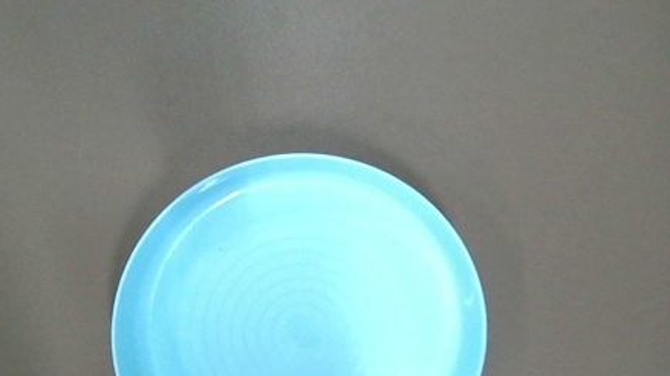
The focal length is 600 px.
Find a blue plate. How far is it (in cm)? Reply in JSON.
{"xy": [302, 271], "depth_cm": 30.1}
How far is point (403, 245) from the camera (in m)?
0.300
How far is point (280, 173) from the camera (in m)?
0.285
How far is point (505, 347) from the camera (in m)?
0.325
